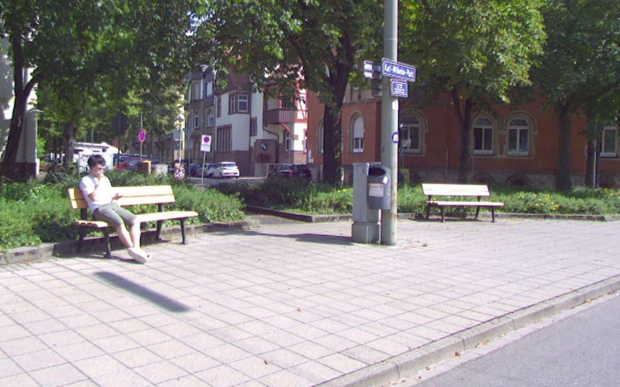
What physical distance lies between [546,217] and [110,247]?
1215 cm

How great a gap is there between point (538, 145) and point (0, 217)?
114ft

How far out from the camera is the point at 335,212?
13.1 m

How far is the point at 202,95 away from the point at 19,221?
208 ft

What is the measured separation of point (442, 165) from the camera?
119 feet

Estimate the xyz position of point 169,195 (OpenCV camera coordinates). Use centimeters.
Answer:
(-248, 4, 988)

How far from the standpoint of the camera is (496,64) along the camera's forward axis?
1558cm

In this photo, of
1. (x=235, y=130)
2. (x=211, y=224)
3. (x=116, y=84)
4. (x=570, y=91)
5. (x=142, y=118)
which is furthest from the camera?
(x=235, y=130)

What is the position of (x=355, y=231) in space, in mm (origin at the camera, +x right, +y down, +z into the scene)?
(740, 617, 10153)

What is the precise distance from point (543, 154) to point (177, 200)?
31279 millimetres

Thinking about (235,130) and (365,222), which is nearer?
(365,222)

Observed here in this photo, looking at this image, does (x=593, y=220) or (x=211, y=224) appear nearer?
(x=211, y=224)

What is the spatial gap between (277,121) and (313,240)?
46.6 m

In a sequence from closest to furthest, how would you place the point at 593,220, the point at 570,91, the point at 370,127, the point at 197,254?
the point at 197,254
the point at 593,220
the point at 570,91
the point at 370,127

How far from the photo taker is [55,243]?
6.98 meters

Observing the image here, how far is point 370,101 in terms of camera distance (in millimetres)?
36127

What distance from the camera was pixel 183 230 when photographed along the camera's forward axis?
9.28 metres

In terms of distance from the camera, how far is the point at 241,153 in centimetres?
5899

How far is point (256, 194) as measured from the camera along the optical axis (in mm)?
16141

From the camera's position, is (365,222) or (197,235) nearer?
(197,235)

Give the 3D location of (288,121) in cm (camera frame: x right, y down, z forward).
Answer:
(-217, -664, 5500)

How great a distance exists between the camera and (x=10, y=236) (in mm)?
6690

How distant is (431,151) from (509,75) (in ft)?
68.2
